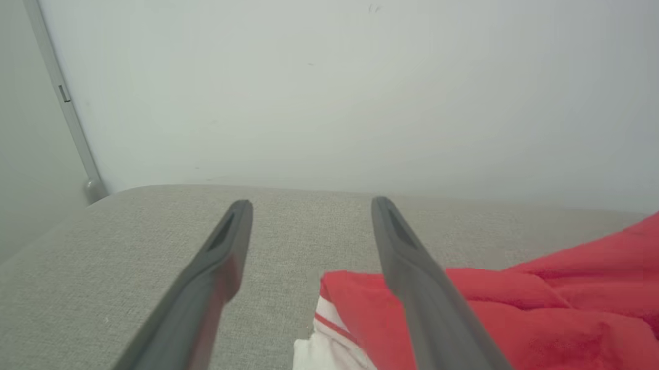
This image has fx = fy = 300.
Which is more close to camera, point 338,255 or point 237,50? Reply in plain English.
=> Between point 237,50 and point 338,255, the nearer to the camera turns out to be point 338,255.
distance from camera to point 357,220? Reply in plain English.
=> The range from the camera to point 357,220 is 14.8in.
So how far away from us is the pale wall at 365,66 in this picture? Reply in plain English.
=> The pale wall at 365,66 has a depth from the camera of 21.7in.
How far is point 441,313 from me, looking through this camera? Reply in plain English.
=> Point 441,313 appears at a camera distance of 2.5in.
